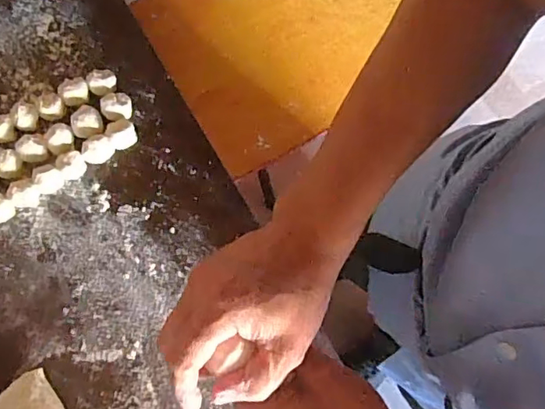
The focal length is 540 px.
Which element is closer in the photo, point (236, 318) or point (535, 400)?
point (236, 318)

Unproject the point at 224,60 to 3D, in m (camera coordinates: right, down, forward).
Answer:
(-0.089, -0.260, 0.953)

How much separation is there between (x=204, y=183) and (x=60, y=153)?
0.207 meters

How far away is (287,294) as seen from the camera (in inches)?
12.59

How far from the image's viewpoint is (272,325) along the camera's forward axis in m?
0.314

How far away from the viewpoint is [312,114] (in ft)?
3.168

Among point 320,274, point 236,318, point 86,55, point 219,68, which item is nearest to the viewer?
point 236,318

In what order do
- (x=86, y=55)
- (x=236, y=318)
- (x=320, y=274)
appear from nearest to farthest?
(x=236, y=318) < (x=320, y=274) < (x=86, y=55)

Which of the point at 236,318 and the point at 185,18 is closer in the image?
the point at 236,318

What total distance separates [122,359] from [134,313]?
6.0 cm

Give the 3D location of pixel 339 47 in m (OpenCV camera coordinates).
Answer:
(0.116, -0.289, 0.998)

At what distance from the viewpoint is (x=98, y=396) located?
0.669m

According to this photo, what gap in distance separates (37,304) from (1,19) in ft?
1.450

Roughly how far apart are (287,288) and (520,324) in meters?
0.135

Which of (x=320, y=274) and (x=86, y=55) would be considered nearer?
(x=320, y=274)

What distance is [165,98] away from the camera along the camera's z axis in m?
0.764

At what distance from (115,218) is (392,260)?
1.293 ft

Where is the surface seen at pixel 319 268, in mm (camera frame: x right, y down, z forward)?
(26, 38, 335)

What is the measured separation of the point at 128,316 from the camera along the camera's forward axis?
2.269ft

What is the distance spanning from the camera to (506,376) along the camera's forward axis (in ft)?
1.153

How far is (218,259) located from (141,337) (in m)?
0.405

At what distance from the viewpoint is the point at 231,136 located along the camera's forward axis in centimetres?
94.1

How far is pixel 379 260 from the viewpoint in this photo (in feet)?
1.599
